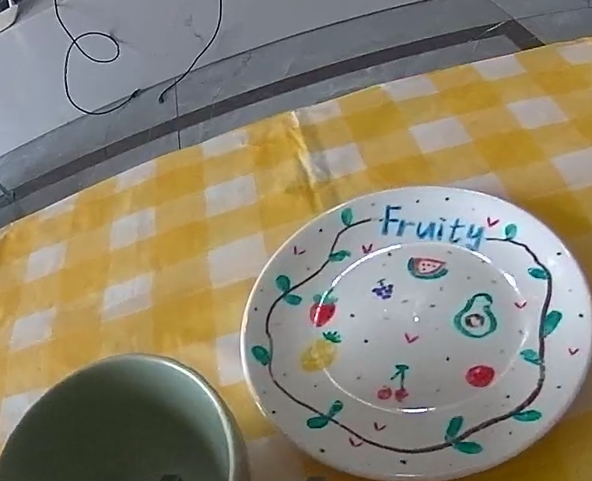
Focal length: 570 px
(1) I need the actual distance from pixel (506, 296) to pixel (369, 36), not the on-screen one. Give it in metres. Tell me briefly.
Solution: Measured in 3D, the distance from pixel (506, 296) to pixel (369, 36) is 1.124 m.
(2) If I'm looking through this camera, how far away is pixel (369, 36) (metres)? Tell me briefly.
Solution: Pixel (369, 36) sits 1.239 m from the camera.
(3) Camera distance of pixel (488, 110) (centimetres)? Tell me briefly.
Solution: The distance from the camera to pixel (488, 110) is 32.0 cm.
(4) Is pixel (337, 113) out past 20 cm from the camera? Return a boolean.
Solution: true
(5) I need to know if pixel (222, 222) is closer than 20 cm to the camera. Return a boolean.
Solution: false
